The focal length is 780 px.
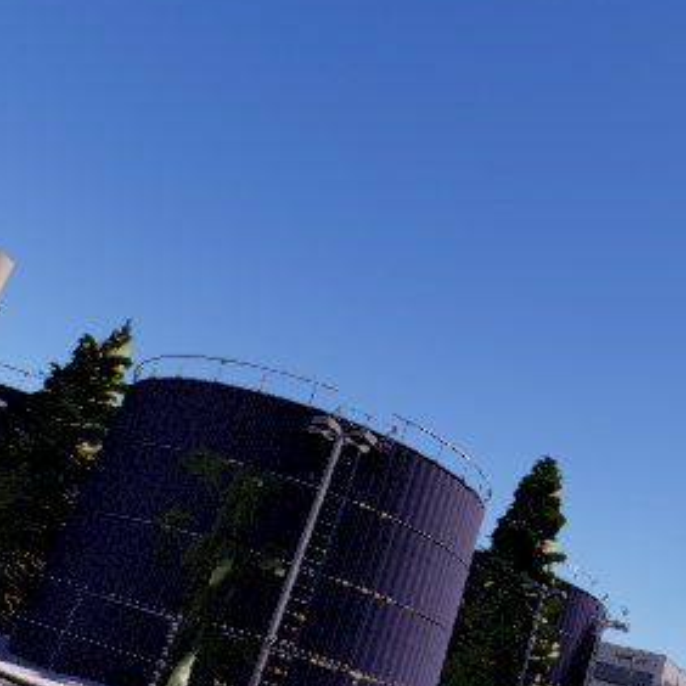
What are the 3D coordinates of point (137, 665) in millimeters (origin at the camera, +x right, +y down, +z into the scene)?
(-7225, 11736, 28027)

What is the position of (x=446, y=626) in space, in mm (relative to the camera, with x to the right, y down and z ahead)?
(4746, 13047, 33810)

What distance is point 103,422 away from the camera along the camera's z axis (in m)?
40.8

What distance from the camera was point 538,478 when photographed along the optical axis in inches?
1728

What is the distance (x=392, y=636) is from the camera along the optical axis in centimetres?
3042

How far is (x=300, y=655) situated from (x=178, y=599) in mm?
4920

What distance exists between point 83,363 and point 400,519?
1889 cm

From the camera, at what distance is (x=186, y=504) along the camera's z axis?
30.6m

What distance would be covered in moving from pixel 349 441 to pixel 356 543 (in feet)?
20.4

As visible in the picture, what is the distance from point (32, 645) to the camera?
3080 cm

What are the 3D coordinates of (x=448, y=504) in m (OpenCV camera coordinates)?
(4.76, 7.32, 33.43)

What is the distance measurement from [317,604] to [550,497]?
65.0 feet

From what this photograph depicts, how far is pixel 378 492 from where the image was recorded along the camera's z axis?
3130 centimetres

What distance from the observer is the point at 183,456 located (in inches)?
1251

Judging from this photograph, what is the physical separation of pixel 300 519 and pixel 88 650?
29.2ft

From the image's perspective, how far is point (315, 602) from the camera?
29.1 meters

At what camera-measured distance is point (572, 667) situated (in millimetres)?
45685

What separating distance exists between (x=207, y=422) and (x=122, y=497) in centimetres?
452
